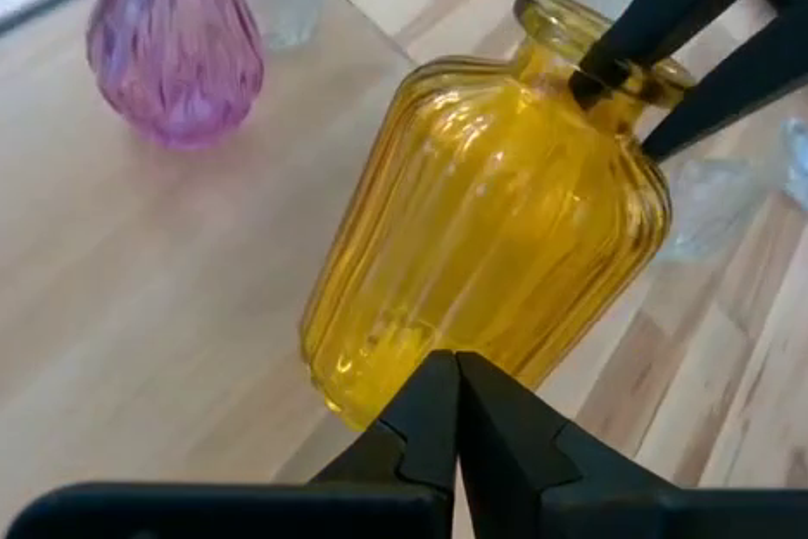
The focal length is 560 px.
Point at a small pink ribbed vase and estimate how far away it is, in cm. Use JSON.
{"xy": [175, 45], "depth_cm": 17.6}
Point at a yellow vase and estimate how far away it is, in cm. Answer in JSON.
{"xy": [505, 168], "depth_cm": 11.5}
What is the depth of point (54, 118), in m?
0.215
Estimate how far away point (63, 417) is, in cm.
18.7
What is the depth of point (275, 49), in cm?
26.2
